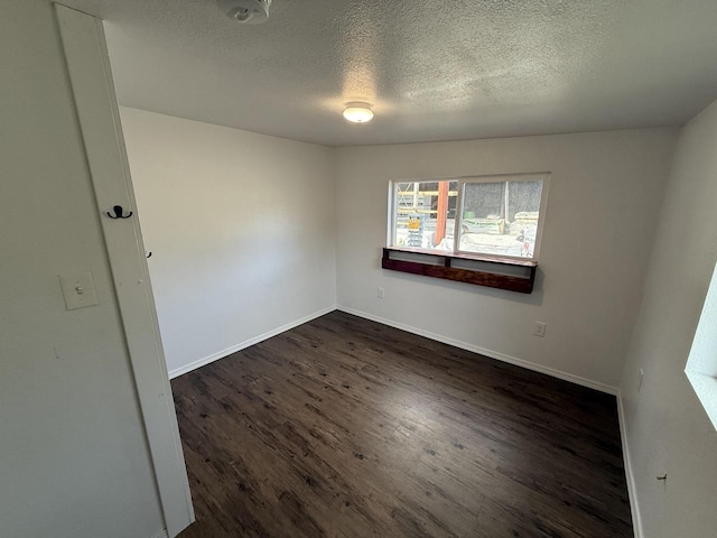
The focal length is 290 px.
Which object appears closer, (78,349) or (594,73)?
(78,349)

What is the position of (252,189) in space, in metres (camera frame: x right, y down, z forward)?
(-1.04, -0.78, 2.84)

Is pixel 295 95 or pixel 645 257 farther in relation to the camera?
pixel 645 257

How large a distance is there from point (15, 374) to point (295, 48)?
1462mm

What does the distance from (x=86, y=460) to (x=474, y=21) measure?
204 cm

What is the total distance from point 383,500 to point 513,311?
1.97 m

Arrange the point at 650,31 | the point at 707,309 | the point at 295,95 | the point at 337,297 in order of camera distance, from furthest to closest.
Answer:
the point at 337,297 > the point at 295,95 > the point at 707,309 > the point at 650,31

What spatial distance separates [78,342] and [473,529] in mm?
1869

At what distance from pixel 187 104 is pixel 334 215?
6.90 feet

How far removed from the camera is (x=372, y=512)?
1.46 metres

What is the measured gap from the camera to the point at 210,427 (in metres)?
1.99

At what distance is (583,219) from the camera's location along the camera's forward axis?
2.30 metres

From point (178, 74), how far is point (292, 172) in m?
1.79

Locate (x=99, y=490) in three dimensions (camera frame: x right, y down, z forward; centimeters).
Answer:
(-101, 86, 112)

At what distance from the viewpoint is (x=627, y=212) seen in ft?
6.97

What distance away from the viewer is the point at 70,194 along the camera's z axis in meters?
0.95

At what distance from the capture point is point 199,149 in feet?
7.91

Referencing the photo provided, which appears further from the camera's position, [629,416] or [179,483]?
[629,416]

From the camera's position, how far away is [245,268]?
9.66 ft

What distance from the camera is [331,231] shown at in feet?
12.5

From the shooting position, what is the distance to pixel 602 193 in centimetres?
220

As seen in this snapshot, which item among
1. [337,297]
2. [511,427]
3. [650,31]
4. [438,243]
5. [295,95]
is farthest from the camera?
[337,297]

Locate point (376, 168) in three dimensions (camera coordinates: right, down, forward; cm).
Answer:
(21, -116, 333)
